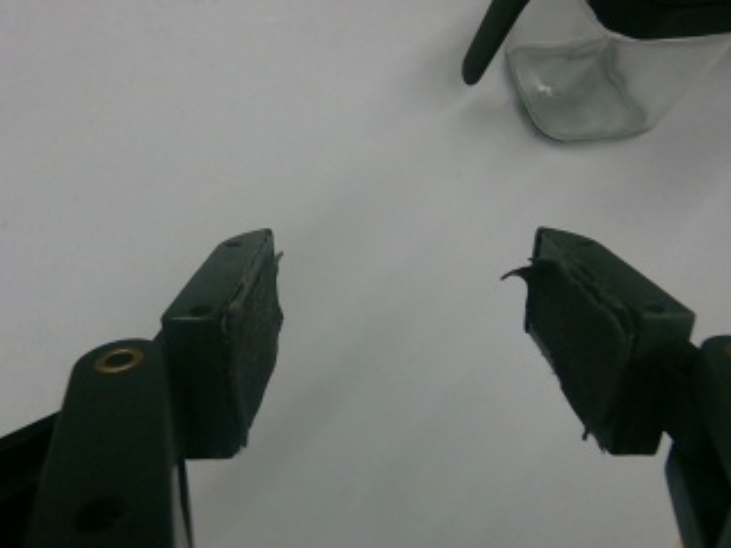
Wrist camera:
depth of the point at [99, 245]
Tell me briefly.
202 millimetres or so.
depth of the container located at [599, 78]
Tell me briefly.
268 millimetres or so.
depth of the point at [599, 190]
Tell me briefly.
239 millimetres or so.
